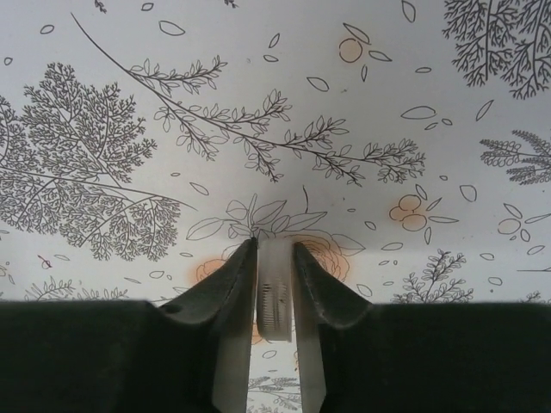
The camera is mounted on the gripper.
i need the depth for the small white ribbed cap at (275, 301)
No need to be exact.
14 cm
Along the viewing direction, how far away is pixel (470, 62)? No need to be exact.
11 cm
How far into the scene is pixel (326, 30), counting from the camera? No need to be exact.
11 cm
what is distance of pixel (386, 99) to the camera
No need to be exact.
11 cm
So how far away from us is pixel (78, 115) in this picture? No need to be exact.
13 cm
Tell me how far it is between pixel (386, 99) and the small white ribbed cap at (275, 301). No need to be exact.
9 cm
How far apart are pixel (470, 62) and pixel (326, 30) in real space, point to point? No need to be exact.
5 cm
